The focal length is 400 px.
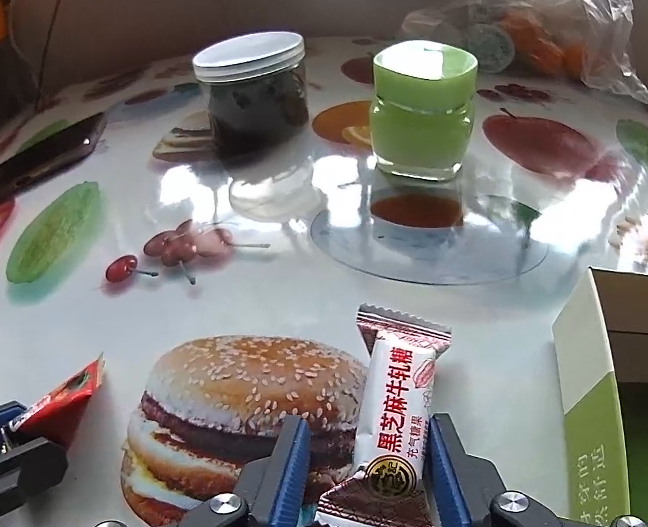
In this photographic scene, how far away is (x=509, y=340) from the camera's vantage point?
138mm

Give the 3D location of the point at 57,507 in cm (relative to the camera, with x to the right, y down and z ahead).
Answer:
(-10.8, 8.8, 10.9)

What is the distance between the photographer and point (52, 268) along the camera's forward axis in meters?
0.198

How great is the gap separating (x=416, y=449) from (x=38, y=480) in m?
0.130

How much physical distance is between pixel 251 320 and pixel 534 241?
0.435 ft

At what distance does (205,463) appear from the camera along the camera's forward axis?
120 mm

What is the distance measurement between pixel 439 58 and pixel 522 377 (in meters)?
0.152

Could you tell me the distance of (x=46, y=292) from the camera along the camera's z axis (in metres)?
0.185

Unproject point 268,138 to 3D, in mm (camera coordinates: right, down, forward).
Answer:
(-36, -80, 247)

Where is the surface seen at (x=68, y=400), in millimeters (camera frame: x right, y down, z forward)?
(-90, 43, 112)

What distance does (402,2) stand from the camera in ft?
1.267

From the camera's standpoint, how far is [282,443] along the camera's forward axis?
3.92 inches

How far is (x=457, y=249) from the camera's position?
0.172 metres

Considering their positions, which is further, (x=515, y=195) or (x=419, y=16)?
(x=419, y=16)

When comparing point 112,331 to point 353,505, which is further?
point 112,331

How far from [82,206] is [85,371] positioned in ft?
0.484

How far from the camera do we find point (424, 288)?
6.26 inches

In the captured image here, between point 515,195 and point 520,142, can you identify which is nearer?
point 515,195

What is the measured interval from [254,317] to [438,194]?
11.1 cm

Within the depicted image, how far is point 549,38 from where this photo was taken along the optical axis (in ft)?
0.909

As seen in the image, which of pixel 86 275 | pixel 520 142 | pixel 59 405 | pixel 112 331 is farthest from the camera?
pixel 520 142

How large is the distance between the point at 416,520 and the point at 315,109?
0.262 m

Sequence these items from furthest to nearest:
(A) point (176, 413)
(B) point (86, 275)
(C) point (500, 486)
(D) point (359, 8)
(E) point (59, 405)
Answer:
(D) point (359, 8) > (B) point (86, 275) > (A) point (176, 413) > (E) point (59, 405) > (C) point (500, 486)
